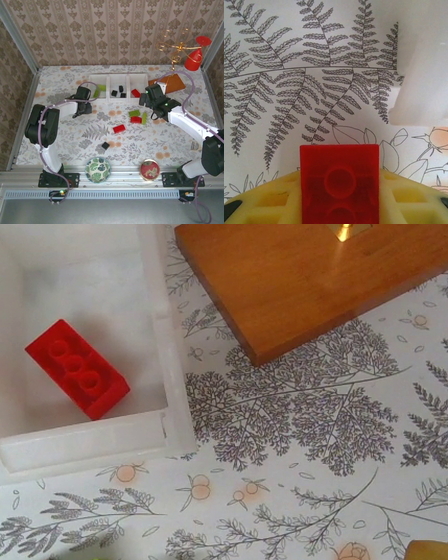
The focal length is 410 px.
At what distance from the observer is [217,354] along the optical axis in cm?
27.7

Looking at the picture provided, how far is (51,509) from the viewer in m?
0.240

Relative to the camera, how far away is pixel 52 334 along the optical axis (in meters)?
0.258

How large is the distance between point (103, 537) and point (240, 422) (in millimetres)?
108

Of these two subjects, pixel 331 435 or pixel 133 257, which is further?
pixel 133 257

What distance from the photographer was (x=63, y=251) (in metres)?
0.293

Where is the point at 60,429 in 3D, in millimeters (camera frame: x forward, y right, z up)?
(211, -87, -20)

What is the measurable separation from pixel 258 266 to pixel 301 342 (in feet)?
0.196

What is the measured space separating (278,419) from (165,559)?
10.8cm

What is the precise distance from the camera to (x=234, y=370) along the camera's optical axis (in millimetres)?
272

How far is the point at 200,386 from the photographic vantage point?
268mm

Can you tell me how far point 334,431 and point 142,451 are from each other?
117 mm

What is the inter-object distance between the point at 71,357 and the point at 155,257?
0.087 meters

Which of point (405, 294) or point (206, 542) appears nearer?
point (206, 542)

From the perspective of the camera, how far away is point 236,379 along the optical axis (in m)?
0.269

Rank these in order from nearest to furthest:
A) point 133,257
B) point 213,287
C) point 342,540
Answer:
point 342,540, point 213,287, point 133,257

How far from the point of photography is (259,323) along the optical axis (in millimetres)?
264

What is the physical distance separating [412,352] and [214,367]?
0.421 ft

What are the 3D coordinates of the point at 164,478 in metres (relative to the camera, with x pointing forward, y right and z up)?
(0.246, -0.036, -0.053)

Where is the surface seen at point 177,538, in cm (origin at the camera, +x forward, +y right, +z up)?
(23.2, -2.7, -8.5)

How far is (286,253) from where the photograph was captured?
0.284 metres

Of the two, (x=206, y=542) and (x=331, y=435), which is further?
(x=331, y=435)

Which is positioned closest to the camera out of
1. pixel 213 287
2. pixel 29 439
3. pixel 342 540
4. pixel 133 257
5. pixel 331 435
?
pixel 29 439
